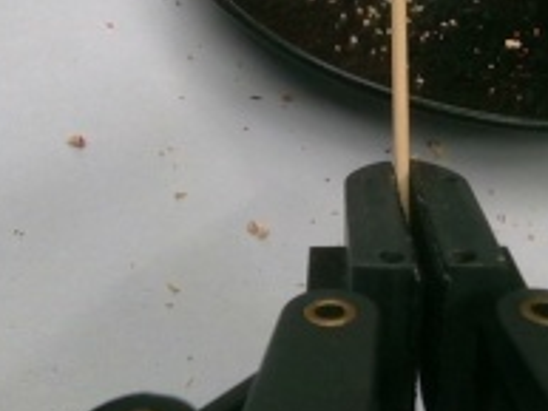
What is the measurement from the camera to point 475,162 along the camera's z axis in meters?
0.171

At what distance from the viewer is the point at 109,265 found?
14.8 cm

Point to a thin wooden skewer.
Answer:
[398, 21]

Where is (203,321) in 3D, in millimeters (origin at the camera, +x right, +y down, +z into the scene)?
(-15, 26, 141)

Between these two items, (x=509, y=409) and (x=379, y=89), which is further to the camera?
(x=379, y=89)

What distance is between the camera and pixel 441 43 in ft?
0.598

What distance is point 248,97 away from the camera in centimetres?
18.0

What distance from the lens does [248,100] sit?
0.180 meters

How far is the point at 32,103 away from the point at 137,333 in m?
0.076

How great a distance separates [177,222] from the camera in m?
0.155

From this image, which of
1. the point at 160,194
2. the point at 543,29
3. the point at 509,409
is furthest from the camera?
the point at 543,29

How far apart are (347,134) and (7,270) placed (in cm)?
9.3

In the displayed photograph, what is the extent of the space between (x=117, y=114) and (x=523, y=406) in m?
0.140

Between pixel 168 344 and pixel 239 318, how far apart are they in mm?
16

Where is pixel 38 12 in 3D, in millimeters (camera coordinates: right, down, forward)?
(-73, -60, 197)

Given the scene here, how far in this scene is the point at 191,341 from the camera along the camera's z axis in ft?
0.454

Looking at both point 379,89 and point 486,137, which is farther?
point 486,137

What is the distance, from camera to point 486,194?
0.165 m
